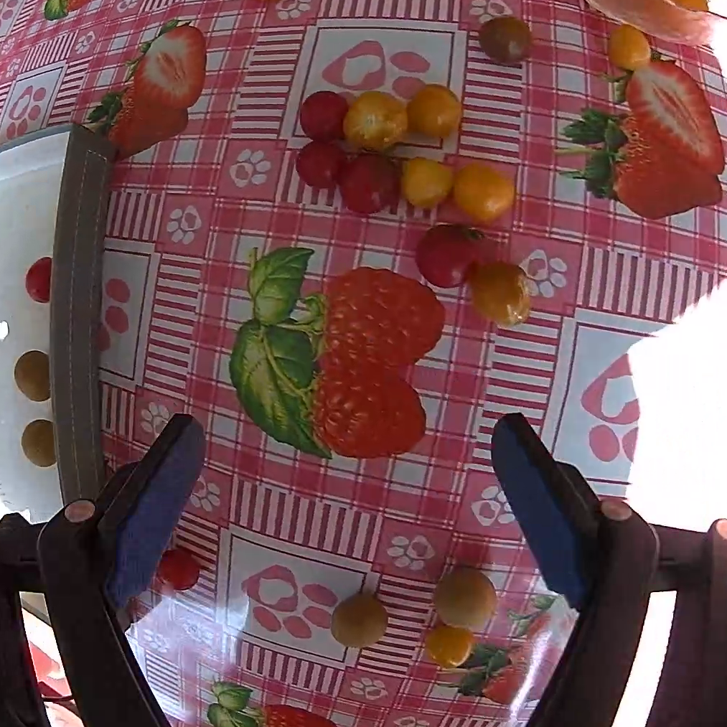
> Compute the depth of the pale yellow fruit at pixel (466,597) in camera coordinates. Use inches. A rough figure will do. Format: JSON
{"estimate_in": 6}
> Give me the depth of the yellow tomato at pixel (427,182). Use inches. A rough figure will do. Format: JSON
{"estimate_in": 6}
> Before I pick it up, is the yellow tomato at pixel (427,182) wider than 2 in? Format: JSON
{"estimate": false}
